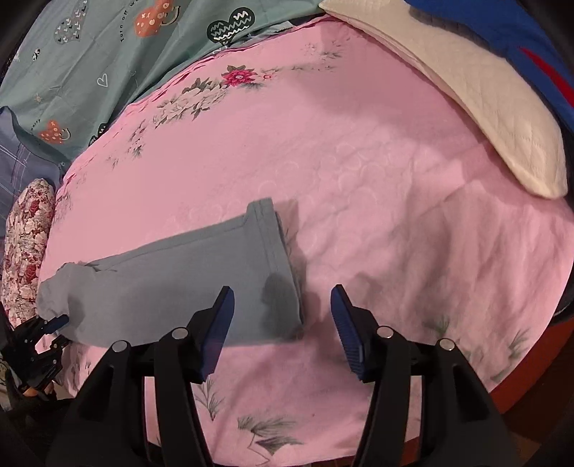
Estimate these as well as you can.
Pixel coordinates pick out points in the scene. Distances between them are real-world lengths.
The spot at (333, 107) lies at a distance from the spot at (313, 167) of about 12 cm.
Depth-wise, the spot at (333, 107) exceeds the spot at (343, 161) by 5 cm.
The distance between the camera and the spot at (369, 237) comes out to 15 cm.
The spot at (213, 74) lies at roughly 39 cm from the camera.
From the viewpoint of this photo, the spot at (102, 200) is 34 cm away.
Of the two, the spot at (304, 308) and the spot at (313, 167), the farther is the spot at (313, 167).
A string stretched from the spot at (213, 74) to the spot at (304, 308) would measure 51 cm.
